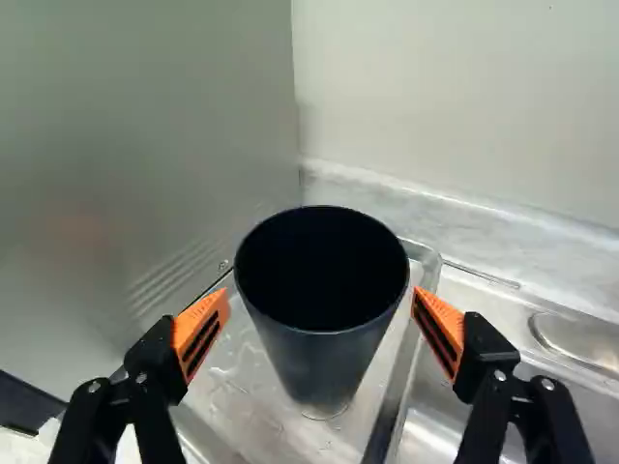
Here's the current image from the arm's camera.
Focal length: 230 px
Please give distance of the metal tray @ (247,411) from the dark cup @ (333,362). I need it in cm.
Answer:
15.5
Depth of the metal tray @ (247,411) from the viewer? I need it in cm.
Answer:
20.6
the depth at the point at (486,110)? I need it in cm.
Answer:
26.4
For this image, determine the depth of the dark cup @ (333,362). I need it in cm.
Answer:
10.7
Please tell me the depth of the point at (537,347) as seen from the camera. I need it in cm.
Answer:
25.3
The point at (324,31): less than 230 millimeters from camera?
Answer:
no
